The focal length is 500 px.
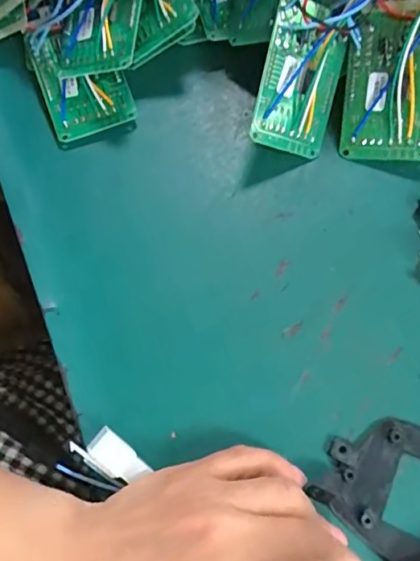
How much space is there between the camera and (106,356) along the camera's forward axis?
0.256m

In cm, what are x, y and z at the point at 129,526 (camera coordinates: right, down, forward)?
(-3.2, 9.8, 19.5)

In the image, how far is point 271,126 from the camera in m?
0.273

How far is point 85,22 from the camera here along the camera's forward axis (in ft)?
0.924

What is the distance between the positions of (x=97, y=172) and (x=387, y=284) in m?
0.172

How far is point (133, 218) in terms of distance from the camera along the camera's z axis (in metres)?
0.276

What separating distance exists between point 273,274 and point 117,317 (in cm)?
8.7

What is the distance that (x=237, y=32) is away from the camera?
11.77 inches

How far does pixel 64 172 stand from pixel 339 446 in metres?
0.211

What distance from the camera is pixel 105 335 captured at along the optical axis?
26.1cm

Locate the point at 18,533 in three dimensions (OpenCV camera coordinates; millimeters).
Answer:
(-76, 101, 193)

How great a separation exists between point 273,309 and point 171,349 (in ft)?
0.189

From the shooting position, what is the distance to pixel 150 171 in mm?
284

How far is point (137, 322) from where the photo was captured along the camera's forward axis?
0.264m

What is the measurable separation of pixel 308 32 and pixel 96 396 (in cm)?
21.7

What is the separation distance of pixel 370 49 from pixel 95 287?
199 millimetres

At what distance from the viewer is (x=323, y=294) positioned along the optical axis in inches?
10.58

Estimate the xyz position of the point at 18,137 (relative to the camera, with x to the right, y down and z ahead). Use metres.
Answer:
(-0.116, -0.087, 0.299)

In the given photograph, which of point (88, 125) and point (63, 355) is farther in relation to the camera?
point (88, 125)

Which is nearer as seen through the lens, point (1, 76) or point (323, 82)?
point (323, 82)

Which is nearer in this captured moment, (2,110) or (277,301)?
(277,301)
